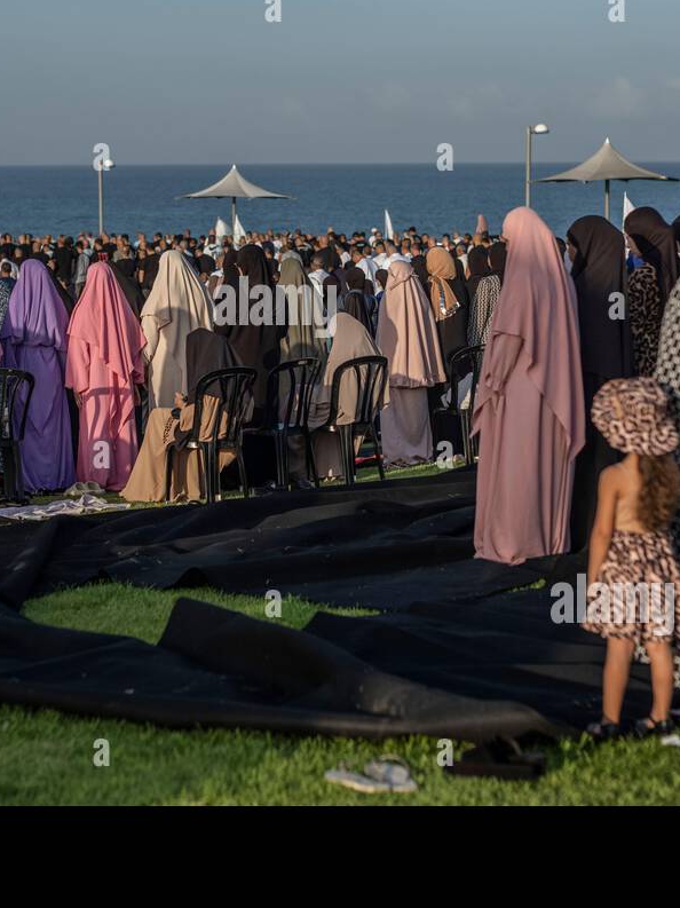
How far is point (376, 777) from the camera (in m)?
5.01
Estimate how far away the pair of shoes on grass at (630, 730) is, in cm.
544.9
